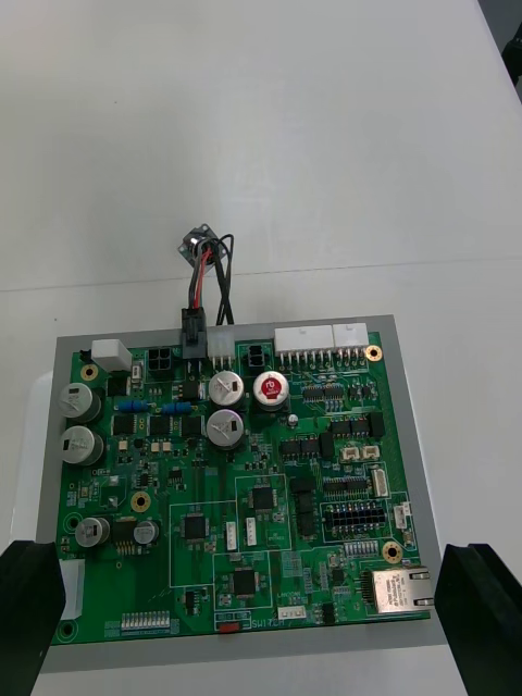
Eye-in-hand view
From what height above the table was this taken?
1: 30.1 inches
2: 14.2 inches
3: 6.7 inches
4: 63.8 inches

2

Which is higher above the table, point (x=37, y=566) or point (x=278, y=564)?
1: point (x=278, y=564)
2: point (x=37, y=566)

2

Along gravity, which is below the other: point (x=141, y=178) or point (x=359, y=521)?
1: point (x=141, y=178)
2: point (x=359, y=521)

1

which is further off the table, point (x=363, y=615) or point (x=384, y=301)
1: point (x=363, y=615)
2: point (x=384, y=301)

1

